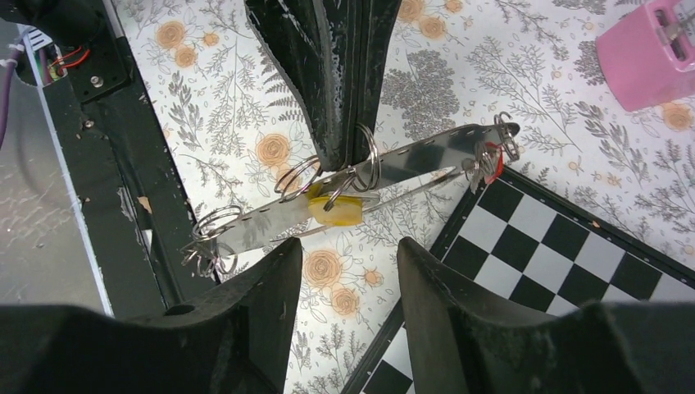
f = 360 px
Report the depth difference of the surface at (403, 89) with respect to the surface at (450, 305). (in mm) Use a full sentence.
The depth gap between the surface at (450, 305) and the farther surface at (403, 89) is 333 millimetres.

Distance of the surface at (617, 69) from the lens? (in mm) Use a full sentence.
In camera coordinates, the surface at (617, 69) has a depth of 372 millimetres.

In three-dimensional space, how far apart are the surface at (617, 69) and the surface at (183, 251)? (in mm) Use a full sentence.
The surface at (183, 251) lies at a distance from the surface at (617, 69) of about 514 millimetres.

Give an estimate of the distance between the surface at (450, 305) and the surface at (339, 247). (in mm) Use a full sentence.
Measured in 3D, the distance from the surface at (450, 305) to the surface at (339, 247) is 309 millimetres.

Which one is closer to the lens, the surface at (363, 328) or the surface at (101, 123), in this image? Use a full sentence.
Between the surface at (363, 328) and the surface at (101, 123), the one that comes first in depth is the surface at (363, 328).

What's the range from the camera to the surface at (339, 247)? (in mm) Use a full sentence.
The camera sees the surface at (339, 247) at a depth of 384 millimetres.

